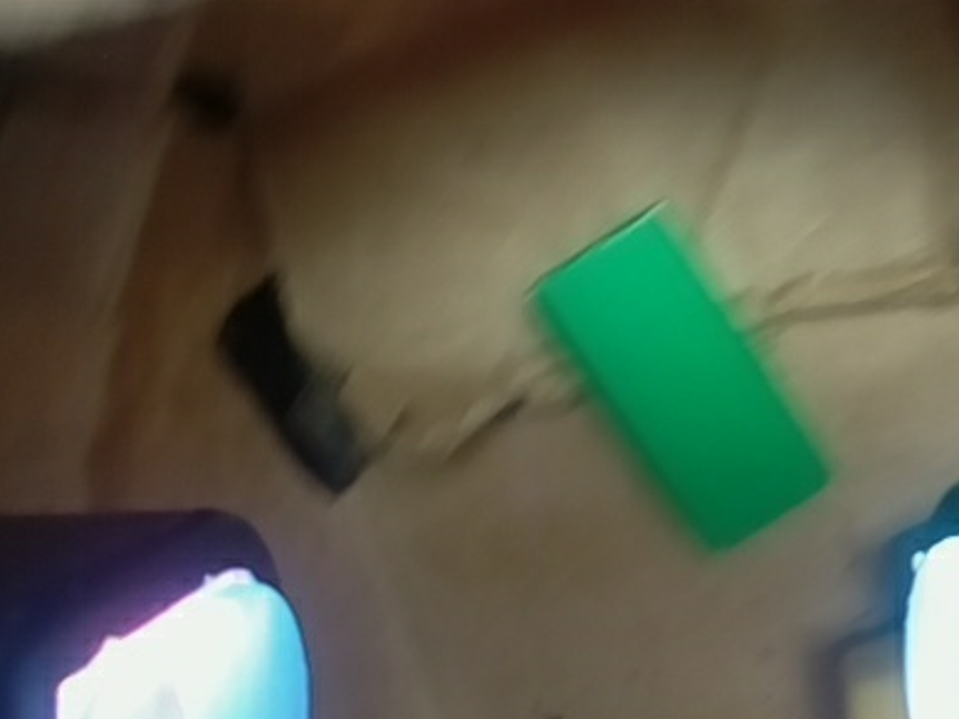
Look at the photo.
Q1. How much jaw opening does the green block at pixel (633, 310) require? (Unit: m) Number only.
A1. 0.029

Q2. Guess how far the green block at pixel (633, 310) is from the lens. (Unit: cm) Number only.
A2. 15.1

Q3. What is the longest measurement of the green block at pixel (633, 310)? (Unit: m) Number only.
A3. 0.060

